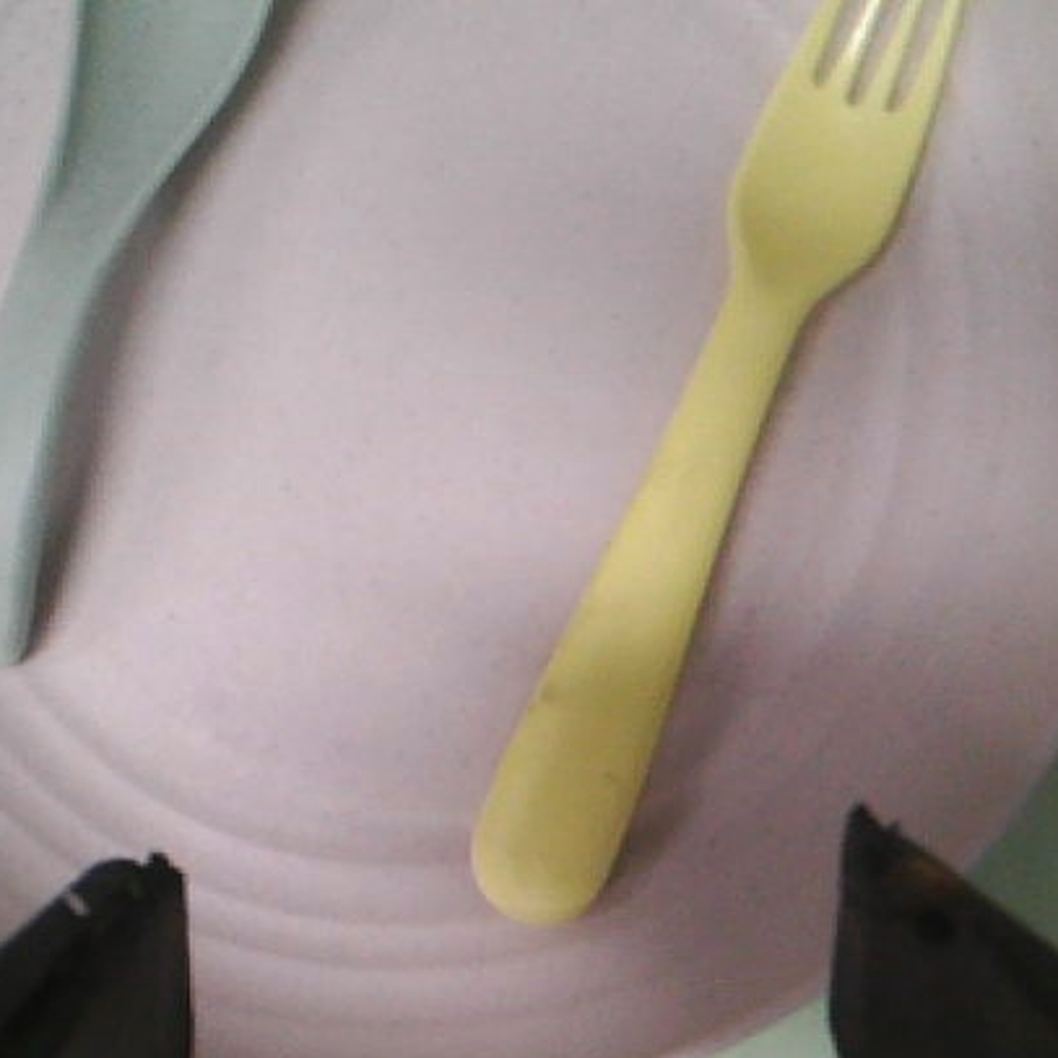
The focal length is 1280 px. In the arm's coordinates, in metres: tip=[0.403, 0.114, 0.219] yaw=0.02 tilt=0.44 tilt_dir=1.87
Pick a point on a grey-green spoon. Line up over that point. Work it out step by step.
Grey-green spoon: at (84, 289)
Going straight down, the gripper lands at: (576, 830)
Gap right in the picture ~ -0.079 m
Gap up in the picture ~ 0.090 m
Picture right, in the arm's axes = (cos(yaw), sin(yaw)) = (cos(0.02), sin(0.02)) = (1.000, 0.020)
Picture up, in the arm's axes = (-sin(yaw), cos(yaw)) = (-0.020, 1.000)
Move = gap right * picture right + gap up * picture up = -0.079 * (1.000, 0.020) + 0.090 * (-0.020, 1.000) = (-0.081, 0.088) m
Target = tip + move = (0.403, 0.114) + (-0.081, 0.088) = (0.322, 0.202) m
Distance to move = sqrt((-0.081)**2 + 0.088**2) = 0.120 m
Lined up before the move (within 0.02 m)? 0.120 >= 0.02, so no
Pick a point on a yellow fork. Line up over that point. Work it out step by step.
Yellow fork: at (708, 469)
Going straight down, the gripper lands at: (576, 830)
Gap right in the picture ~ 0.022 m
Gap up in the picture ~ 0.057 m
Picture right, in the arm's axes = (cos(yaw), sin(yaw)) = (cos(0.02), sin(0.02)) = (1.000, 0.020)
Picture up, in the arm's axes = (-sin(yaw), cos(yaw)) = (-0.020, 1.000)
Move = gap right * picture right + gap up * picture up = 0.022 * (1.000, 0.020) + 0.057 * (-0.020, 1.000) = (0.021, 0.057) m
Target = tip + move = (0.403, 0.114) + (0.021, 0.057) = (0.424, 0.171) m
Distance to move = sqrt(0.021**2 + 0.057**2) = 0.061 m
Lined up before the move (within 0.02 m)? 0.061 >= 0.02, so no
